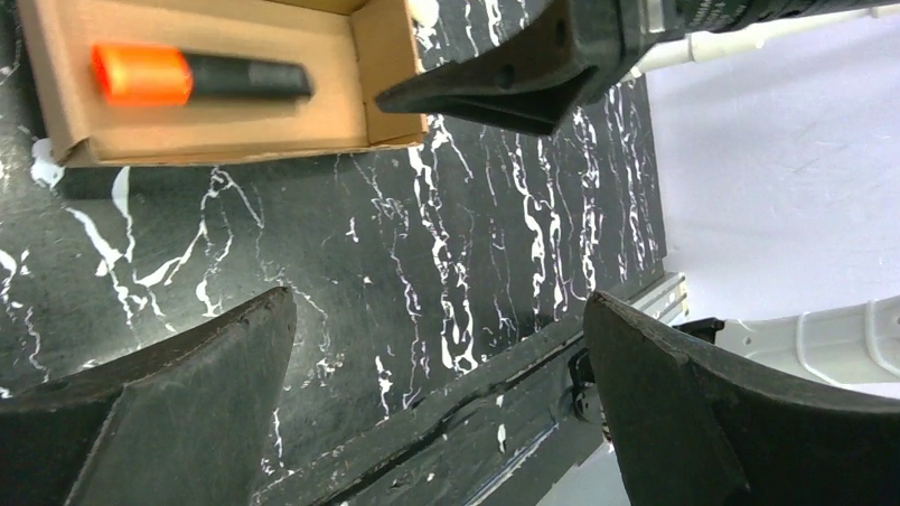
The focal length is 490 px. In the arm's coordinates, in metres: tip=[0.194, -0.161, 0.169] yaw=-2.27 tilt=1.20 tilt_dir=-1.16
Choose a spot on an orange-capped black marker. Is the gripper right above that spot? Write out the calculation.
Orange-capped black marker: pixel (149, 75)
Going straight down, the gripper lands at: (218, 297)
Error right in the picture ≈ -0.047 m
Error up in the picture ≈ 0.096 m
Picture right, in the arm's axes = (cos(yaw), sin(yaw)) = (cos(-2.27), sin(-2.27)) = (-0.644, -0.765)
Picture up, in the arm's axes = (-sin(yaw), cos(yaw)) = (0.765, -0.644)
Move = error right * picture right + error up * picture up = -0.047 * (-0.644, -0.765) + 0.096 * (0.765, -0.644) = (0.104, -0.026) m
Goal = tip + move = (0.194, -0.161) + (0.104, -0.026) = (0.298, -0.187) m
Length of the move = sqrt(0.104^2 + (-0.026)^2) = 0.107 m
Lined up (within 0.02 m)? 0.107 >= 0.02, so no
